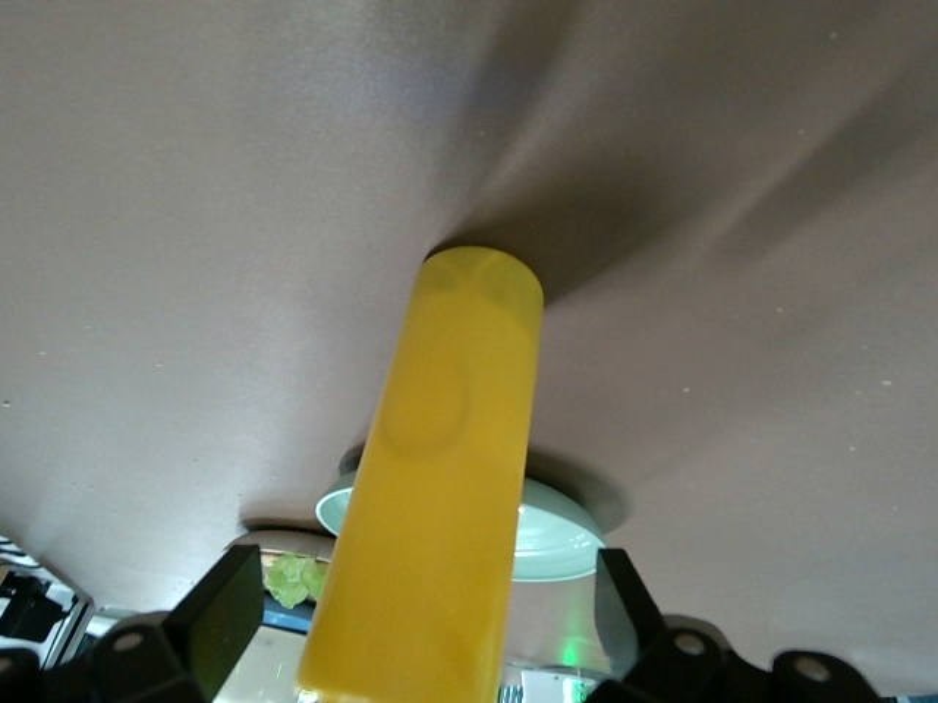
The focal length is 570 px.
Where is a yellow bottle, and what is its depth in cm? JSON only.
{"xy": [412, 611], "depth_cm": 12.4}
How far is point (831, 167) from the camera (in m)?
0.147
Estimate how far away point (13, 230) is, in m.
0.223
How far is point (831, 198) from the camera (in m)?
0.154
